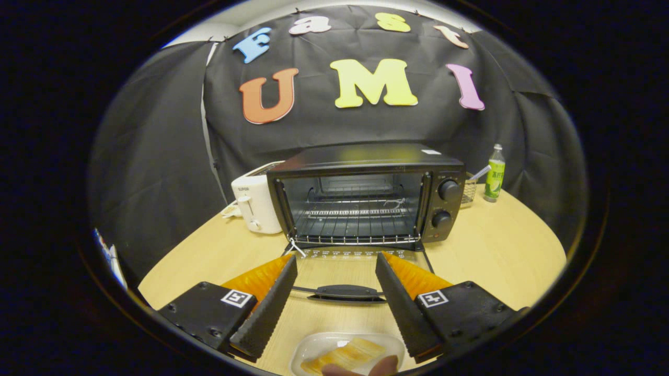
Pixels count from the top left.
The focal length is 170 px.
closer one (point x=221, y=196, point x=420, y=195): Point x=420, y=195
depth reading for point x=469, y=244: 26 cm
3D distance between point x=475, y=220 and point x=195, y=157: 117 cm
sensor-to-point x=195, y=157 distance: 63 cm
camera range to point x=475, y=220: 32 cm
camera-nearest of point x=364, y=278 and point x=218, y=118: Point x=364, y=278
